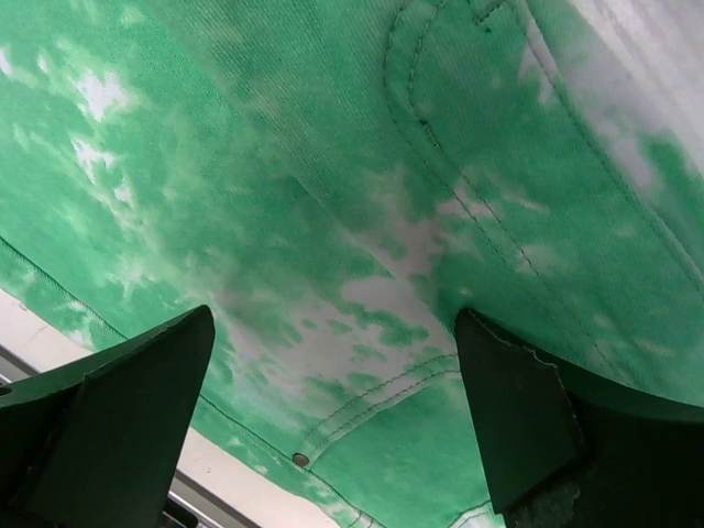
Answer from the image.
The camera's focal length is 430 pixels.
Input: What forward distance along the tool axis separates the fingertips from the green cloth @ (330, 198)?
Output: 1.9 cm
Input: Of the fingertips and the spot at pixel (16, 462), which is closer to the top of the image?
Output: the fingertips
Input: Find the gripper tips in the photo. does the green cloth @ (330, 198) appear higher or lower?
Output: higher
